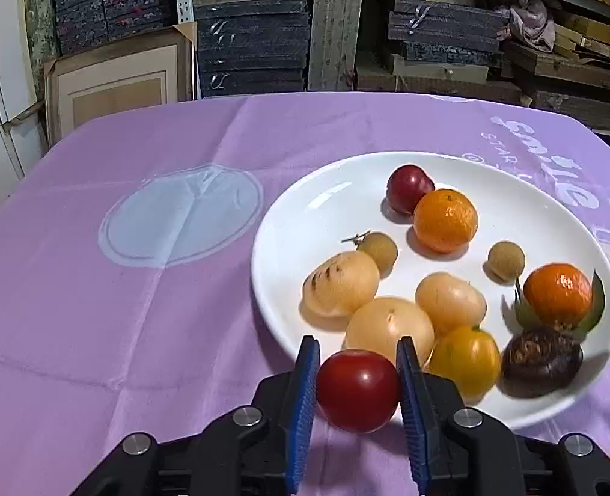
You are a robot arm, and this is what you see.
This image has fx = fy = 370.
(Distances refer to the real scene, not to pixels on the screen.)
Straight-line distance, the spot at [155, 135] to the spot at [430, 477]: five hundred thirty-four millimetres.
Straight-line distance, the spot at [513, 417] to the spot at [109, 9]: one thousand six hundred one millimetres.
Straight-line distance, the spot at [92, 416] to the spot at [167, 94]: one thousand one hundred seventy millimetres.
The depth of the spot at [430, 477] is sixty millimetres.
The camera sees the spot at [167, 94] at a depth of one thousand one hundred twenty-one millimetres.
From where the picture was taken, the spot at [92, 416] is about one hundred eighty-seven millimetres away.
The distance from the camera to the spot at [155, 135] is four hundred eighty-nine millimetres.
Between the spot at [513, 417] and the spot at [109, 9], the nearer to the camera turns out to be the spot at [513, 417].
